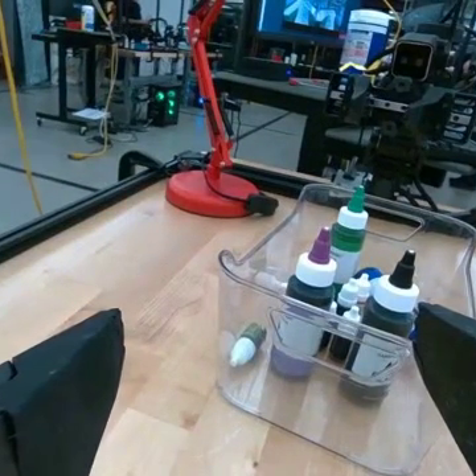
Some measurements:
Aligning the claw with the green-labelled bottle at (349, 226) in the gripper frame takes 0.10 metres right and 0.07 metres down.
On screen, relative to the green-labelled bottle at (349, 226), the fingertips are lower.
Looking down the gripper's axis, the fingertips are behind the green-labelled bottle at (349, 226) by 0.28 metres.
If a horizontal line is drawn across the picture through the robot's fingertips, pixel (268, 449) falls below it.
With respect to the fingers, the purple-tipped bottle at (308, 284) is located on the right.
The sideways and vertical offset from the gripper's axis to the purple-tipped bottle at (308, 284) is 0.05 metres right and 0.07 metres down.
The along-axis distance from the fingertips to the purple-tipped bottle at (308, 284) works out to 0.17 metres.
